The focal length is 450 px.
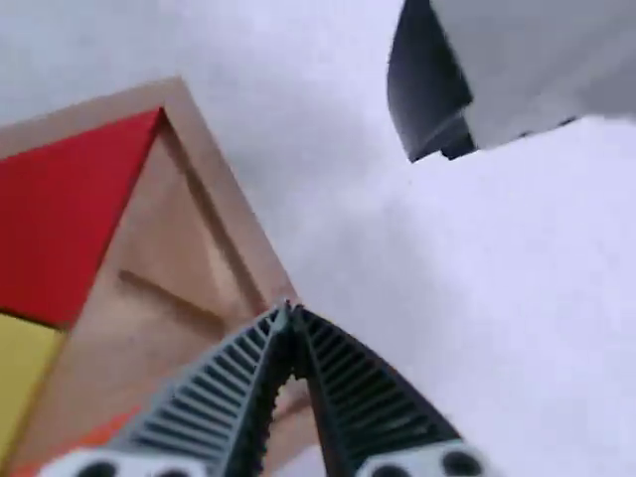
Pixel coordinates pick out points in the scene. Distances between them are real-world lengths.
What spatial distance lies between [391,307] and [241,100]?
87 mm

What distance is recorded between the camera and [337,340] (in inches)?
4.19

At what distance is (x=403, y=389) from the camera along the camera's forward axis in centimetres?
9.1

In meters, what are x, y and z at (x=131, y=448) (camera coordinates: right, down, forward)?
(-0.032, 0.036, 0.077)

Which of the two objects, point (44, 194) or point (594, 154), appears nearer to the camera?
point (44, 194)

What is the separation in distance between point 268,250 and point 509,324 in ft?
0.297

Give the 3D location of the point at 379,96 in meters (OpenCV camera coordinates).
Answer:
(0.023, -0.054, 0.170)

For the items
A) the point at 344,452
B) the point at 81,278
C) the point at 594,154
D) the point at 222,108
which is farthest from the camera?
the point at 594,154

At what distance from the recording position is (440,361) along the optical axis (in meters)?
0.150

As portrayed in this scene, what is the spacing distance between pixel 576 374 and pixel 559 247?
4.7 centimetres

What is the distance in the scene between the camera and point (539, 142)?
185mm

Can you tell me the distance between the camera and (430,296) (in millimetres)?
155

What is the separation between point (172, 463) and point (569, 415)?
14.4 cm

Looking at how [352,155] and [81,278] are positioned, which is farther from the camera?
[352,155]

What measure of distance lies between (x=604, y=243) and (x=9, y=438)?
0.680 feet

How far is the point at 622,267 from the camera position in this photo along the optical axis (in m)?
0.180

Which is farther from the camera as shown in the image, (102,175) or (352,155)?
(352,155)

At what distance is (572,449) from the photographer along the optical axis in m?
0.156

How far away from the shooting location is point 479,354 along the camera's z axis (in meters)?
0.155

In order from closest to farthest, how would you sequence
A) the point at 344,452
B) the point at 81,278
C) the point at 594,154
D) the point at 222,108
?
the point at 344,452 → the point at 81,278 → the point at 222,108 → the point at 594,154

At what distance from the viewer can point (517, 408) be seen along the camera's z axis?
15.4 centimetres

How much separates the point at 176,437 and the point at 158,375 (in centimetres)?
4.6

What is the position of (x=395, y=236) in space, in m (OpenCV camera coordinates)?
(0.027, -0.001, 0.157)
